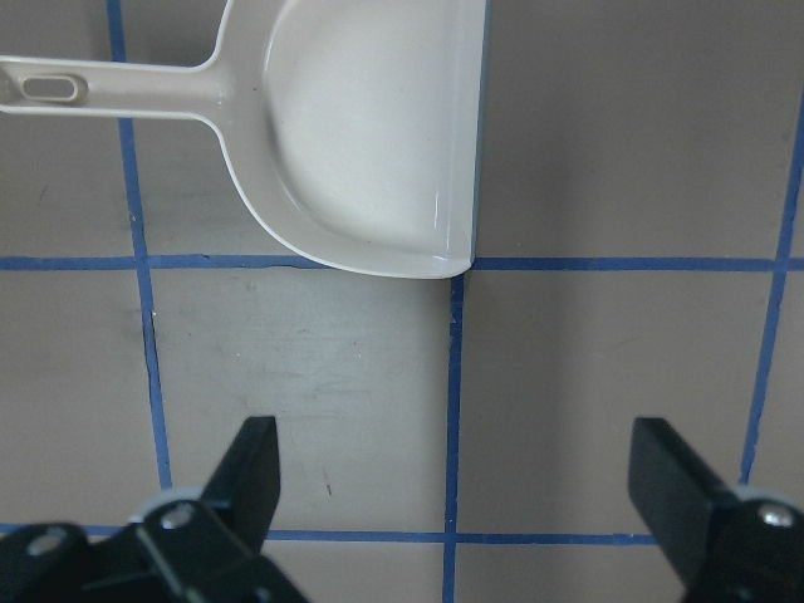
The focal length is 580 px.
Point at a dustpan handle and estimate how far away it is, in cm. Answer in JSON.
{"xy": [38, 87], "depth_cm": 32.1}
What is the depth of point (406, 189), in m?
0.43
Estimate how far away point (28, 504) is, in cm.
46.6
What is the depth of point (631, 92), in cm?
41.2
